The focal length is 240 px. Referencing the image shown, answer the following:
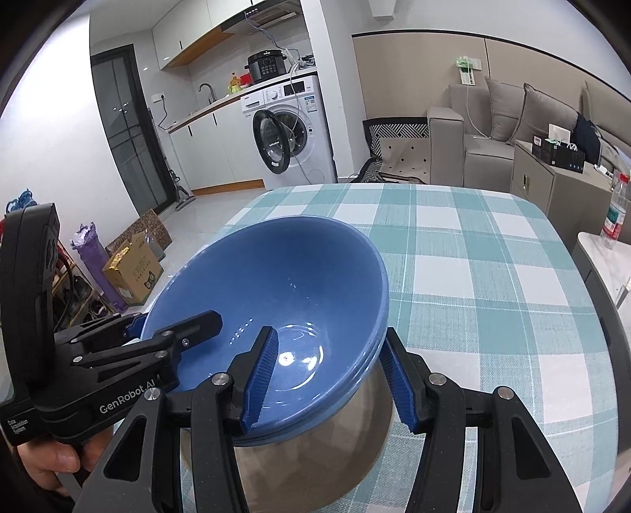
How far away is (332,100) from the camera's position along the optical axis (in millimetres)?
1233

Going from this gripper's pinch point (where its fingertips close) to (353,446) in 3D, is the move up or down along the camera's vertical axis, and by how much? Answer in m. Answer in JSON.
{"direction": "down", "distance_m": 0.089}

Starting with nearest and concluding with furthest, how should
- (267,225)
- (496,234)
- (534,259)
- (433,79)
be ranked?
(267,225)
(534,259)
(496,234)
(433,79)

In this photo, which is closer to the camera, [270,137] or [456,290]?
[456,290]

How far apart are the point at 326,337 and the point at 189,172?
9.038 ft

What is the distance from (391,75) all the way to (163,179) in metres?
2.402

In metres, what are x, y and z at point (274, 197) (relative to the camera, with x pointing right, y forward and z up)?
(-0.129, 0.570, 0.189)

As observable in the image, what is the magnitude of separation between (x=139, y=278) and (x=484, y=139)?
2274 mm

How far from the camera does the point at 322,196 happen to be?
517 mm

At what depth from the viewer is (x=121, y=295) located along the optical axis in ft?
3.434

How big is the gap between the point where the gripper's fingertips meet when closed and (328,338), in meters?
0.047

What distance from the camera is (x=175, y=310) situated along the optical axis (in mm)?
162

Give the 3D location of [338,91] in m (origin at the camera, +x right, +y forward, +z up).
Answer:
(0.072, 1.181, 1.117)

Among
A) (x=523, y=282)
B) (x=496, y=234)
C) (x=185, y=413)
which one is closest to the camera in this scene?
(x=185, y=413)

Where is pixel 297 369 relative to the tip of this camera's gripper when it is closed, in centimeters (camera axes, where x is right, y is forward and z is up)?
(-2.2, 3.9, -3.5)

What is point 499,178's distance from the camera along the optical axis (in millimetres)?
942

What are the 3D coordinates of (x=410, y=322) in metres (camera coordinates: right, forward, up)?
(0.088, 0.239, -0.052)

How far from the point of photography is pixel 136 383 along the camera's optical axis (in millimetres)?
73

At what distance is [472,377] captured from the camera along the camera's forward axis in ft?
0.580

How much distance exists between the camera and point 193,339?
13.3 cm

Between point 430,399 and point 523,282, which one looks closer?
point 430,399

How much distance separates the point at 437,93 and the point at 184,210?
255.9 centimetres

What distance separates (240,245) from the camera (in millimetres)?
197

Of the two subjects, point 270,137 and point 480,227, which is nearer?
point 480,227

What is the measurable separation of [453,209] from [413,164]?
1.678m

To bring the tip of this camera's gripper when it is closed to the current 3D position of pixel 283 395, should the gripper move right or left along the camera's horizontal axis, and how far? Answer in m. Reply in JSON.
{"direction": "left", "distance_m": 0.031}

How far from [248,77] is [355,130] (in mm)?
1157
